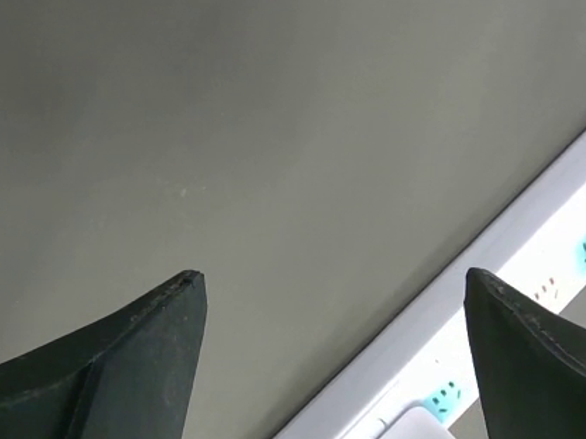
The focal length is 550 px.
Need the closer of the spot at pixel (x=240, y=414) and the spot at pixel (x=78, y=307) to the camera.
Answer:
the spot at pixel (x=78, y=307)
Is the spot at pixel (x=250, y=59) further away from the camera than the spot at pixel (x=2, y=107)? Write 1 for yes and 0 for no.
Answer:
1
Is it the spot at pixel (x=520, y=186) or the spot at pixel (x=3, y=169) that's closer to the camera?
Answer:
the spot at pixel (x=3, y=169)
